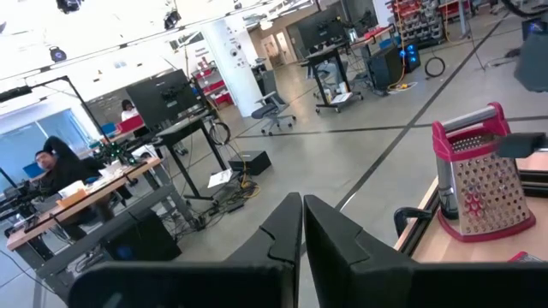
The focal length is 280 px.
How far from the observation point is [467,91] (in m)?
3.175

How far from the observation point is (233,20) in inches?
208.60

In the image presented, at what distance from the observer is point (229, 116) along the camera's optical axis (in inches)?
248.78

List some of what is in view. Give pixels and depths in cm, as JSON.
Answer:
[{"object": "grater", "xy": [479, 174], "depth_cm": 49.4}]

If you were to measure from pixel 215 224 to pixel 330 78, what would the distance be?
357.0cm

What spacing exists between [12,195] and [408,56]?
5.290 m

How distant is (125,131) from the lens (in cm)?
462.4

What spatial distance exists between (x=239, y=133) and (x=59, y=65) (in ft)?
10.048

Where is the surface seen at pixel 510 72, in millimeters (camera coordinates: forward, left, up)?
(3137, -2681, 966)

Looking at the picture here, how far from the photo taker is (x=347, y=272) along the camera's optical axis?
0.197 ft

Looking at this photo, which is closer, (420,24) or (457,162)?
(457,162)

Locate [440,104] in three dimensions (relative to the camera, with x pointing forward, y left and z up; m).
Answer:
(3.144, -1.874, 0.593)

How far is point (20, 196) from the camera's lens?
7.708 feet

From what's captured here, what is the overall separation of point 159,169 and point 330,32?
9.386 feet

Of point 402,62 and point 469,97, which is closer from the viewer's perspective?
point 469,97

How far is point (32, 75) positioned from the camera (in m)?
4.031

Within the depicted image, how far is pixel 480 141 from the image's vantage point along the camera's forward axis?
50.6 cm

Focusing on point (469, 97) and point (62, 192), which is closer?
point (62, 192)
